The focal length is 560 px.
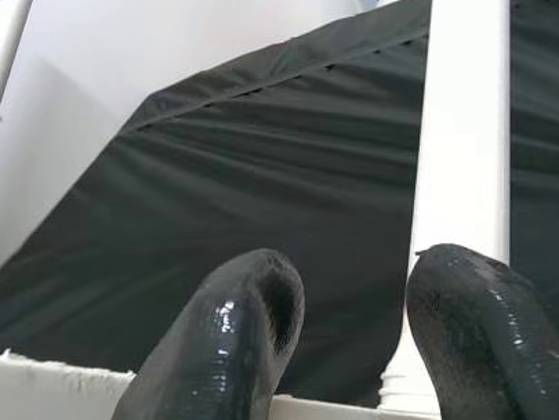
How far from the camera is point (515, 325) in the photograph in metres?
0.07

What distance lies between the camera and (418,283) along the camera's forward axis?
94mm

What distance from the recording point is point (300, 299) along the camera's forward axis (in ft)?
0.33

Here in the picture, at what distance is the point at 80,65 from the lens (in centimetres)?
70.1

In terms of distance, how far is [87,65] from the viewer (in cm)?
70.8

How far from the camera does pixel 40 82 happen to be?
26.07 inches

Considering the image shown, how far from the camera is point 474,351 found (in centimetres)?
6.8

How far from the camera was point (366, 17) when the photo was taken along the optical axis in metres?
0.45

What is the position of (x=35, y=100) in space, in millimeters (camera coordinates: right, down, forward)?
(-276, -123, 654)

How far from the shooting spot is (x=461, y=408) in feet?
0.24

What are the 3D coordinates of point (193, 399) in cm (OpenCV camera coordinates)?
(-0.9, 2.0, 5.8)

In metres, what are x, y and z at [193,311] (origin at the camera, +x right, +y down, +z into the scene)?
(-0.011, 0.013, 0.073)
